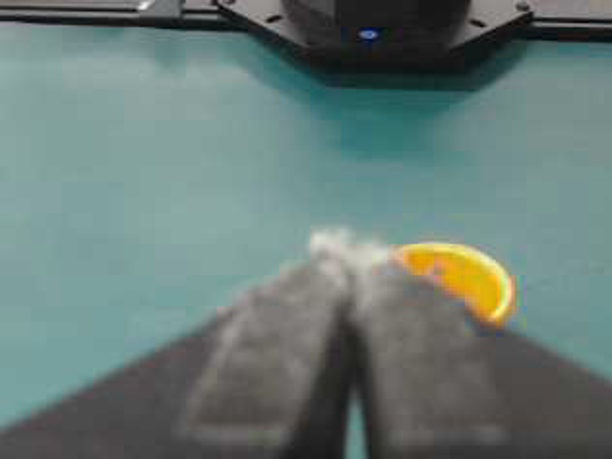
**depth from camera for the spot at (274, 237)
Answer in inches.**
22.6 inches

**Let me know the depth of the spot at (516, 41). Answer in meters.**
0.740 meters

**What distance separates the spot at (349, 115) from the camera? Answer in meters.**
0.669 meters

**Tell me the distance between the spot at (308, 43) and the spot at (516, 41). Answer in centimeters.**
13.9 centimeters

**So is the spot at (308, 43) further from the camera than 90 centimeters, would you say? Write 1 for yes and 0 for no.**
0

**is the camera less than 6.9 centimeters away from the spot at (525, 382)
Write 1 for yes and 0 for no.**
0

